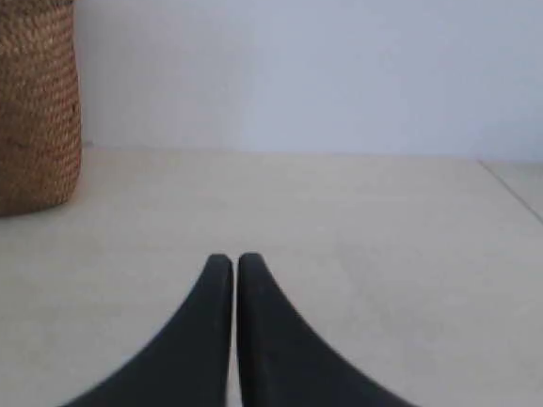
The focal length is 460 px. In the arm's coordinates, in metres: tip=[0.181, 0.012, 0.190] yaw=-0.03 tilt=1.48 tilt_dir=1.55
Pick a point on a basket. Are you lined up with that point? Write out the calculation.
Basket: at (7, 97)
Going straight down, the gripper lands: below the image
Error right in the image ~ -0.223 m
Error up in the image ~ 0.343 m
Image right, in the arm's axes = (cos(yaw), sin(yaw)) = (cos(-0.03), sin(-0.03)) = (1.000, -0.030)
Image up, in the arm's axes = (-sin(yaw), cos(yaw)) = (0.030, 1.000)
Move = error right * image right + error up * image up = -0.223 * (1.000, -0.030) + 0.343 * (0.030, 1.000) = (-0.213, 0.350) m
New position = tip + move = (0.181, 0.012) + (-0.213, 0.350) = (-0.032, 0.362) m
Distance to move = sqrt((-0.213)**2 + 0.350**2) = 0.410 m
Lined up (within 0.02 m)? 0.410 >= 0.02, so no
